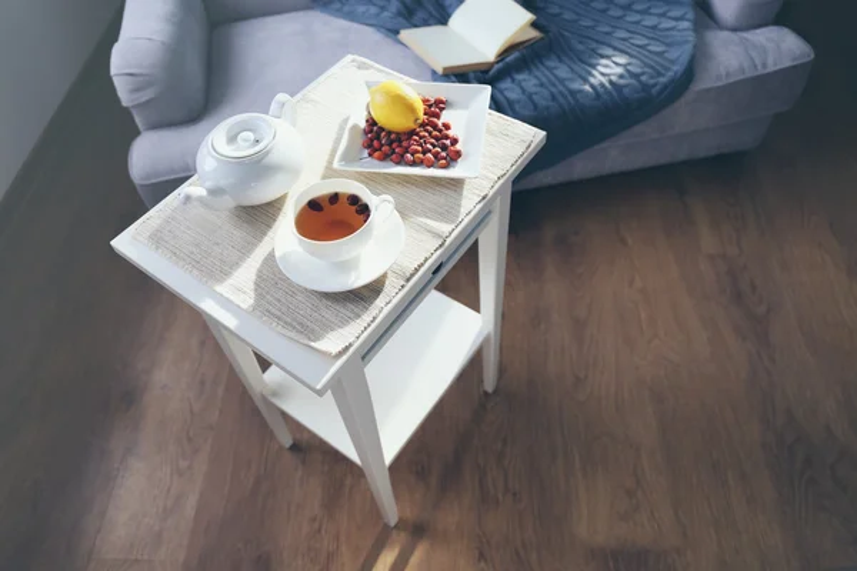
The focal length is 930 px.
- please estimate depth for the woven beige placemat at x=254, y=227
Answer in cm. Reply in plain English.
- From where the picture was taken, the woven beige placemat at x=254, y=227 is about 114.0 centimeters away.
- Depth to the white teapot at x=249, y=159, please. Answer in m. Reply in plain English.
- The distance between the lens and the white teapot at x=249, y=159 is 1.080 meters.
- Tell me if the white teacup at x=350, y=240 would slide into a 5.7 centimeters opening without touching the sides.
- no
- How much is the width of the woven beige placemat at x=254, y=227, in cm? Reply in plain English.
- The real-world width of the woven beige placemat at x=254, y=227 is close to 28.7 centimeters.
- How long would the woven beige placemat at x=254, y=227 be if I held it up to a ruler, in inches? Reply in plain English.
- The maximum extent of the woven beige placemat at x=254, y=227 is roughly 17.6 inches.
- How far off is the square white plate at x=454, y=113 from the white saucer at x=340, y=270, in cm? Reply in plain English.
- Between the white saucer at x=340, y=270 and the square white plate at x=454, y=113, the distance is 29.5 centimeters.
